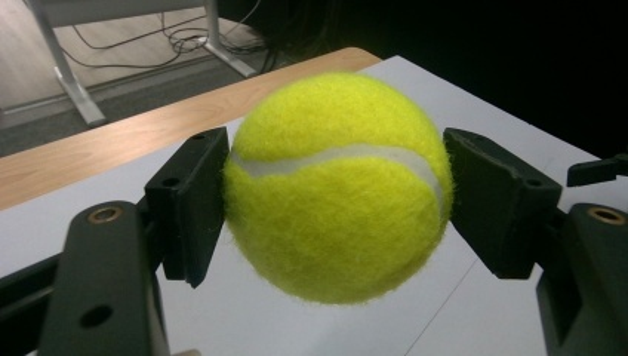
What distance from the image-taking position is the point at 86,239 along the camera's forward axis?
65mm

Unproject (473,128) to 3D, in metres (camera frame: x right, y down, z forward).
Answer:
(0.230, -0.072, 0.462)

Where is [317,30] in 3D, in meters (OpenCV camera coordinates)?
(0.020, -0.767, 1.667)

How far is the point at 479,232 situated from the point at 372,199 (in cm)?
3.7

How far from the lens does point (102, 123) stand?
4.459 ft

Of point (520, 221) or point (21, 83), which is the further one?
point (21, 83)

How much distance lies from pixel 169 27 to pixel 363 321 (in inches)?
94.13

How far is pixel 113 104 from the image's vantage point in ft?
4.852

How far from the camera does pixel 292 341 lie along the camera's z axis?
0.225m

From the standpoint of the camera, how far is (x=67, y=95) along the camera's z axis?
4.870 feet

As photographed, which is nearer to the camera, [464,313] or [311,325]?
[311,325]

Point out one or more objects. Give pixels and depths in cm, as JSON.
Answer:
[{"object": "ball", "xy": [336, 184], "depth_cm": 7.9}]

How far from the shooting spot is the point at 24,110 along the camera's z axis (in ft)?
4.518

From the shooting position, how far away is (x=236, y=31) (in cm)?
219.9

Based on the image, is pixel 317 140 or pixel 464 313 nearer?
pixel 317 140

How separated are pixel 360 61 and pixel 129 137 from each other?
42.2 centimetres

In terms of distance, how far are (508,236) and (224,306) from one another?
208 millimetres

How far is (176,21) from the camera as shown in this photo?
2.205 meters
